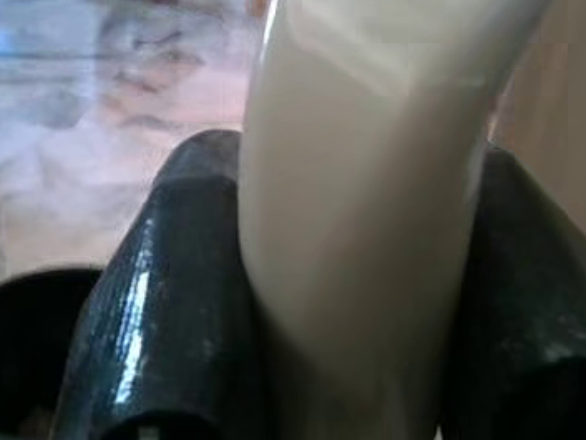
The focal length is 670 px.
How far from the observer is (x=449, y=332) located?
0.07m

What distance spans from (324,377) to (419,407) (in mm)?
11

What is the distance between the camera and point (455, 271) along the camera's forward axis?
0.07 m

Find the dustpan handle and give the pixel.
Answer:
(415, 112)

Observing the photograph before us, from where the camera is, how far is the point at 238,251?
68 mm

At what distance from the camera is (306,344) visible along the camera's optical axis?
66 mm

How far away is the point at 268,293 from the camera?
6.5cm

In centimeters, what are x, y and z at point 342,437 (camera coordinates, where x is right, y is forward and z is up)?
(0.5, 7.2, -2.2)

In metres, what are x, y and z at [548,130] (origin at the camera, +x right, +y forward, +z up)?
(0.357, 0.961, 0.127)

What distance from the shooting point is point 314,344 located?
6.6 centimetres

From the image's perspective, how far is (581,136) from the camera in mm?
950

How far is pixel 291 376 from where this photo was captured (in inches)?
2.71
